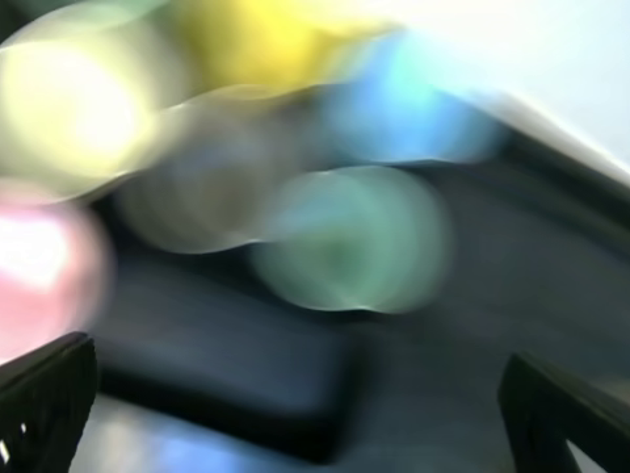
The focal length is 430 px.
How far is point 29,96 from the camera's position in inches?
9.00

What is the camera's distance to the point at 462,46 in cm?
30.7

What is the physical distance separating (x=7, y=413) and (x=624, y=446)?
0.097 m

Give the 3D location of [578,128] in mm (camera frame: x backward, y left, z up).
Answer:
(-342, -200, 83)

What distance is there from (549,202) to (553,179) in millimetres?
39

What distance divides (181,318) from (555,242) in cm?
35.1

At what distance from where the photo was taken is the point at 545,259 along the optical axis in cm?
41.2

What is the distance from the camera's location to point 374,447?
1.040ft

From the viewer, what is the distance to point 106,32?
0.810 ft

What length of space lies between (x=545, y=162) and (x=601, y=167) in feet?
0.161

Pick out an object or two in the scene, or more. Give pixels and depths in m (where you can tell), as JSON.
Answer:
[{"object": "yellow tray cup", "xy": [247, 38], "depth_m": 0.253}, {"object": "light blue cup", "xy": [393, 107]}, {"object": "grey cup", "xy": [188, 197]}, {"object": "pale cream cup", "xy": [63, 112]}, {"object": "black rectangular plastic tray", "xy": [240, 375], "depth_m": 0.266}, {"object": "pale green cup", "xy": [358, 237]}]

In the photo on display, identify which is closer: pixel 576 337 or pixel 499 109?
pixel 499 109

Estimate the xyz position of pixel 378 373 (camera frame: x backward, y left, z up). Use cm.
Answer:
(-32.3, -4.7, -10.3)

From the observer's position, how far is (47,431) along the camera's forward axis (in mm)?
80

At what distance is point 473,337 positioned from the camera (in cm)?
36.9

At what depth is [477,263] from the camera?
379mm

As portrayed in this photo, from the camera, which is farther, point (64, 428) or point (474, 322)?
point (474, 322)

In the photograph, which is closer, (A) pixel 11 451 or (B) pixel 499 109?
(A) pixel 11 451
